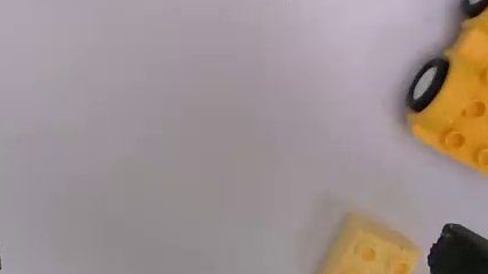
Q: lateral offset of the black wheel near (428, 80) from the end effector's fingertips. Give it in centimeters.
10.1cm right
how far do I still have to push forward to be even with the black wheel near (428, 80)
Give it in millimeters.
119mm
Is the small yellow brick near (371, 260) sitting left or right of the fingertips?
right
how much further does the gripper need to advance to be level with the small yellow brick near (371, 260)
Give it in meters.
0.084m
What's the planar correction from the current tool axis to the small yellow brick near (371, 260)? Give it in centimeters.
7.5cm right / 9.5cm down
